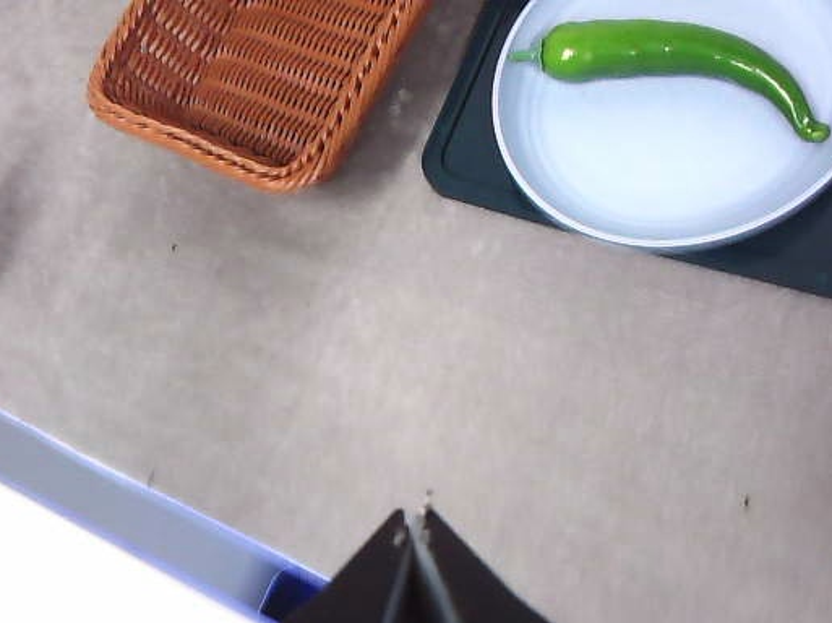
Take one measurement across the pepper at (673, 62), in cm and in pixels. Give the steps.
Actual size: about 14.0 cm
Endpoints: (549, 32), (804, 95)
Apparent size = sqrt((804 - 549)^2 + (95 - 32)^2) = 263 px
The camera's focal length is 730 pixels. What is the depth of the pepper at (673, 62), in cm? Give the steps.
Distance from the camera = focal length * actual size / apparent size = 730 * 14.0 / 263 = 38.9 cm
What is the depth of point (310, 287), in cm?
46.8
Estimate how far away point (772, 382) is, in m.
0.375
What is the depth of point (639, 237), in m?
0.404
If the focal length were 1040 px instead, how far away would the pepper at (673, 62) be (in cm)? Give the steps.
Distance from the camera = focal length * actual size / apparent size = 1040 * 14.0 / 263 = 55.4 cm
